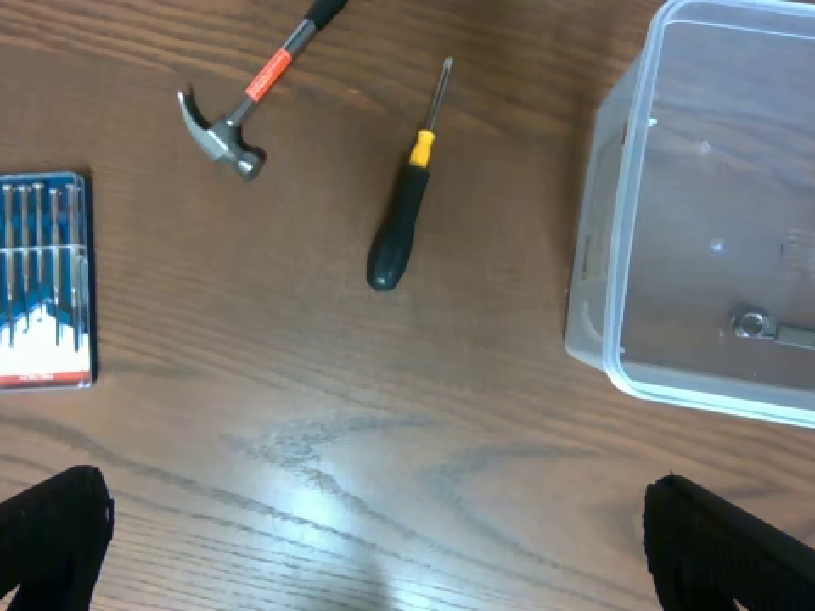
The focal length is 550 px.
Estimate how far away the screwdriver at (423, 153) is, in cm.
34.2
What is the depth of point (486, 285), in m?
0.34
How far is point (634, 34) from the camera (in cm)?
34.2
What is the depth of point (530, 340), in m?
0.34
